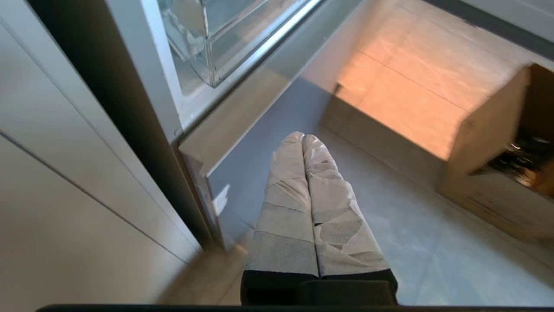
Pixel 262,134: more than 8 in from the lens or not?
Yep.

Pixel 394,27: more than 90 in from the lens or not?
Nope.

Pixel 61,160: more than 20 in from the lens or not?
Nope.

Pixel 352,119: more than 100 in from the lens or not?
Nope.

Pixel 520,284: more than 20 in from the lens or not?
Yep.

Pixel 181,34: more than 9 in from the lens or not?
Yep.

